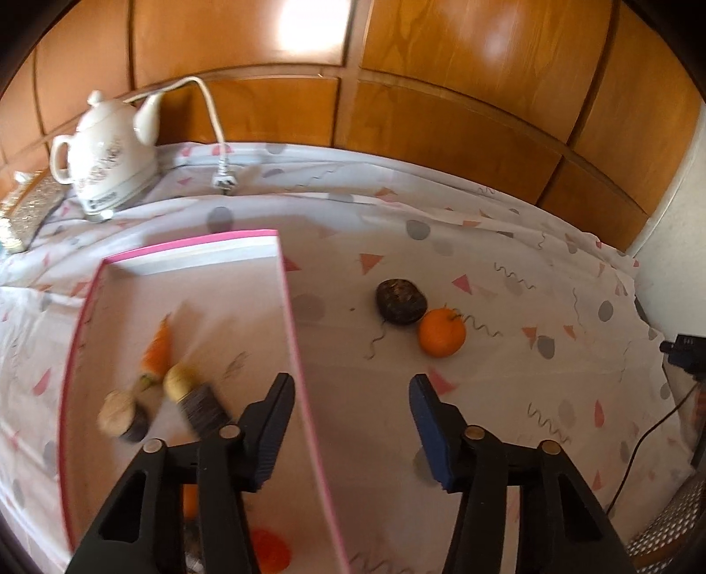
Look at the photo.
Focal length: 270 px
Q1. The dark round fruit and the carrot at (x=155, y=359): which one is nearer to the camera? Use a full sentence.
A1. Of the dark round fruit and the carrot at (x=155, y=359), the camera is closer to the carrot.

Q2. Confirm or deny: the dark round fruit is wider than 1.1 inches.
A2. Yes

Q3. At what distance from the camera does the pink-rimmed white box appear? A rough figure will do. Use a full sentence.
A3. The pink-rimmed white box sits 8 inches from the camera.

